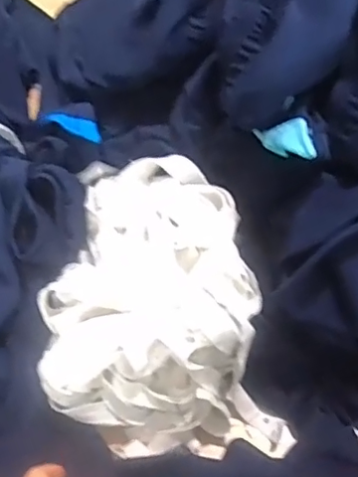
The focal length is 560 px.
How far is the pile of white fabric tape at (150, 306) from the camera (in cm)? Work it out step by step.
Edge pixels: (167, 155), (165, 454)
True size ≈ 26.4 cm
Apparent size = √((167 - 165)² + (454 - 155)²) = 299 px
Depth = focal length · true size / apparent size = 560 · 26.4 / 299 = 49.4 cm
